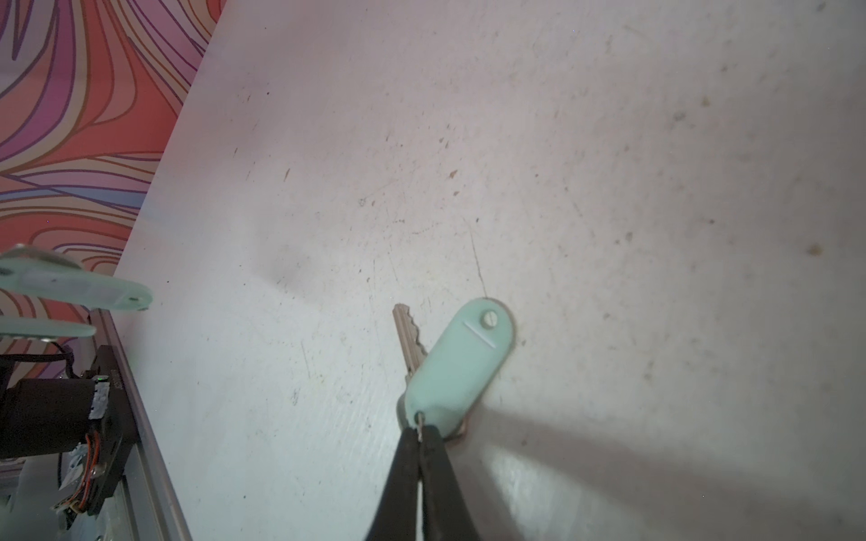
Q1. Tell me which way, left or right, the TCP should go for the pale green key tag at (464, 359).
A1. Right.

Q2. According to the camera on the gripper, do we move up or down to point at the pale green key tag at (464, 359)?
A2. Up.

Q3. What's the camera's distance to the pale green key tag at (464, 359)? Don't use digits.
A3. Ten centimetres.

